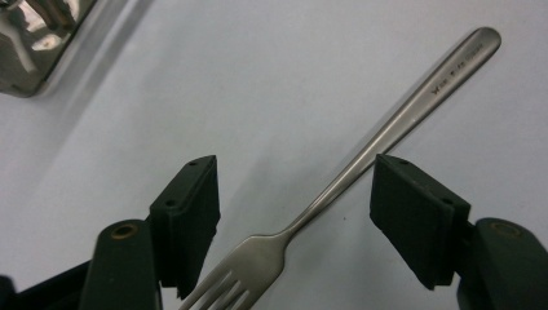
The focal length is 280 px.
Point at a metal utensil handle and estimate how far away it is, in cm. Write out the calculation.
Location: (474, 51)
Edges: (290, 234), (494, 31)
Size in the image = √((494 − 290)² + (234 − 31)²) = 288 px
True size ≈ 12.5 cm
Distance from the camera = focal length × true size / size in the image = 280 × 12.5 / 288 = 12.2 cm
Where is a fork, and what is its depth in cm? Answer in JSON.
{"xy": [233, 287], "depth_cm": 12.6}
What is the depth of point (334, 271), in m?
0.124
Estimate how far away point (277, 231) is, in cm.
12.8
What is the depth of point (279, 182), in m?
0.129
